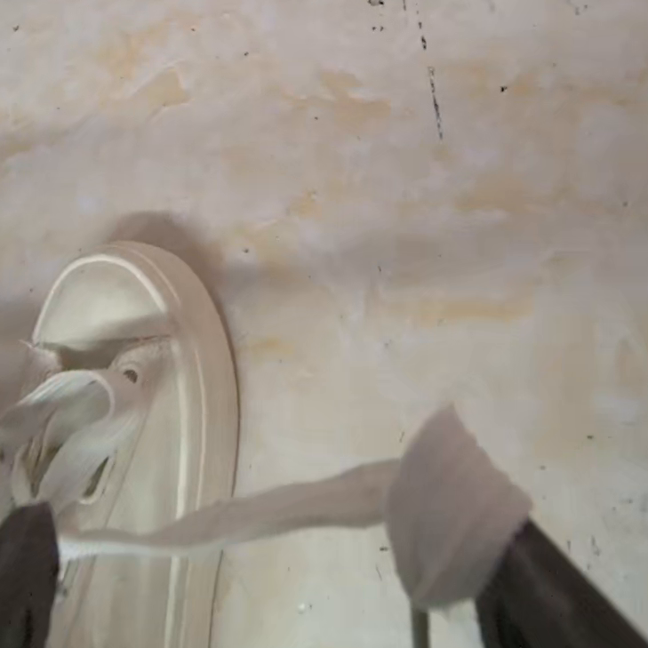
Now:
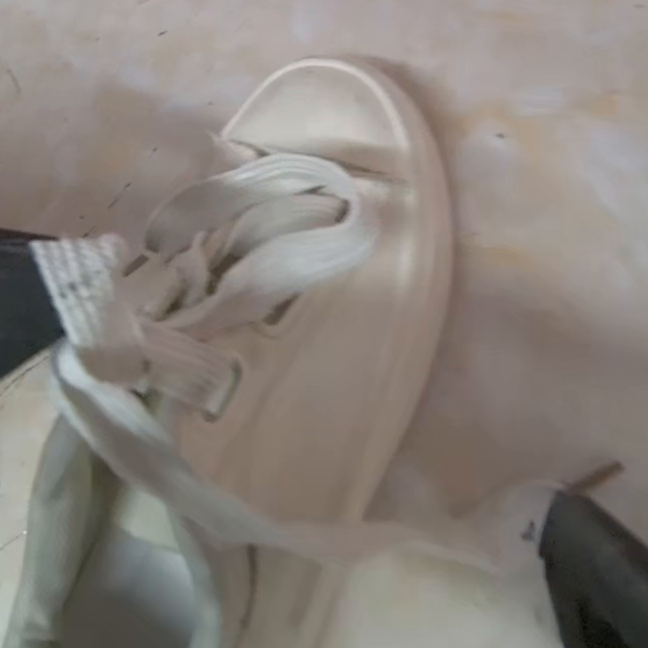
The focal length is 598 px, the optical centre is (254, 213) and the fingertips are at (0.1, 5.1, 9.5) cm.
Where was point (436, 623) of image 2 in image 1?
[278, 636]
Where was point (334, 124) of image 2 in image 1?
[108, 309]
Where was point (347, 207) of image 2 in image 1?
[108, 403]
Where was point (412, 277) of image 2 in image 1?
[190, 400]
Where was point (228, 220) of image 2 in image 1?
[41, 427]
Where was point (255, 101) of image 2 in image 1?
[50, 304]
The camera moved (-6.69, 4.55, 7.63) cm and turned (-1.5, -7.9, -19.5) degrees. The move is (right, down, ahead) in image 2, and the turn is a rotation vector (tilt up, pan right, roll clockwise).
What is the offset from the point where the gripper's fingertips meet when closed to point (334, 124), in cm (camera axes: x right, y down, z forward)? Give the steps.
In image 1: (108, 309)
Lens distortion: small
Corrected for the turn = (108, 309) rotated by (1.5, 7.9, 19.5) degrees = (172, 252)
Shift in x = 172 - 334 = -162 px
Pixels from centre = 172 - 254 = -82 px
Depth = (focal length × move right - pixels from centre × move ahead) / shift = (598 × (-6.69) - (-82) × 7.63) / (-162) = (-4000.62 - (-625.66)) / (-162) = -3374.96 / (-162) = 20.8 cm
Right of the camera ≈ 2.8 cm
Down from the camera ≈ -2.9 cm
From the fingertips = (right, down, depth) - fingertips = (2.8, -2.9, 20.8) - (0.1, 5.1, 9.5) = (2.7, -8.0, 11.3) cm
Between the fingers? no
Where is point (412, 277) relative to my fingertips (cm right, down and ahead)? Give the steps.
In image 1: (190, 400)
Lens distortion: small
Corrected for the turn = (190, 400) rotated by (1.5, 7.9, 19.5) degrees = (216, 363)
Shift in x = 216 - 412 = -196 px
Pixels from centre = 216 - 254 = -38 px
Depth = (focal length × move right - pixels from centre × move ahead) / shift = (598 × (-6.69) - (-38) × 7.63) / (-196) = (-4000.62 - (-289.94)) / (-196) = -3710.68 / (-196) = 18.9 cm
Right of the camera = (x - centre x) × depth / focal length = (412 - 254) × 18.9 / 598 = 5.0 cm
Down from the camera = (y - centre y) × depth / focal length = (277 - 213) × 18.9 / 598 = 2.0 cm
From the fingertips = (right, down, depth) - fingertips = (5.0, 2.0, 18.9) - (0.1, 5.1, 9.5) = (4.9, -3.1, 9.4) cm
Between the fingers? no
